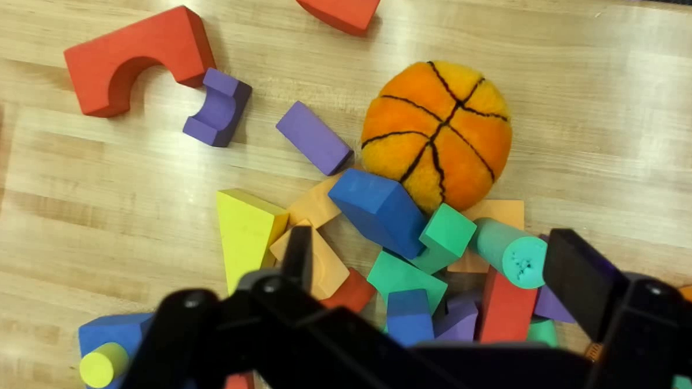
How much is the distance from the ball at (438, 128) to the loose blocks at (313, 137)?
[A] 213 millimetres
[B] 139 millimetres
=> B
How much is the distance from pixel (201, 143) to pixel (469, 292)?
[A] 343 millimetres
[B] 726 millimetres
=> A
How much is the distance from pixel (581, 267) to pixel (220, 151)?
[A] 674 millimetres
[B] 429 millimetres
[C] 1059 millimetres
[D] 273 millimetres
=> B
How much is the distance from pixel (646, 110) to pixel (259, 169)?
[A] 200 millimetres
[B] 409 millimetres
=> B
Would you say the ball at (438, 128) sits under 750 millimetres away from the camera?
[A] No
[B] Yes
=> B
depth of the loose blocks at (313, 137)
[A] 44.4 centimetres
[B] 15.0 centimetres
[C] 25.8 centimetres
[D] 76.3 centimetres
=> A
